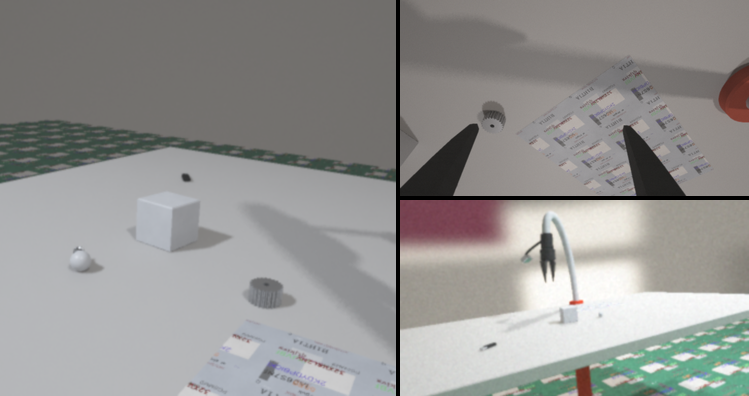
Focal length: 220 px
Does the gear at (493, 121) lie beyond 150mm of the camera? (Y/N)
Y.
depth of the surface at (686, 68)
Answer in a sentence.
I'd say 293mm.
How far back from the lens is the surface at (614, 110)? Answer in a sentence.
It's roughly 330mm from the lens.
